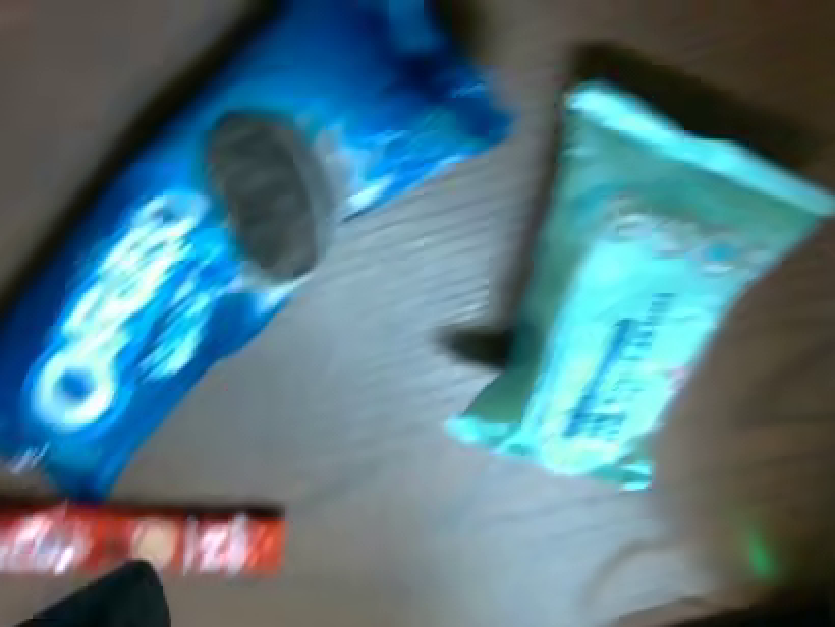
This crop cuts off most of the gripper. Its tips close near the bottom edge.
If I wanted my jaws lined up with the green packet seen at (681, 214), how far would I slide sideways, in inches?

right: 2.2

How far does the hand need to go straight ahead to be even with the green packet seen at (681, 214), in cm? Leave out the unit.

11.8

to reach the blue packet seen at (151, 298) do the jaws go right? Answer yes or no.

no

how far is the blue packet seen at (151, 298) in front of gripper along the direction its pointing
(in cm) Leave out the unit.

10.2

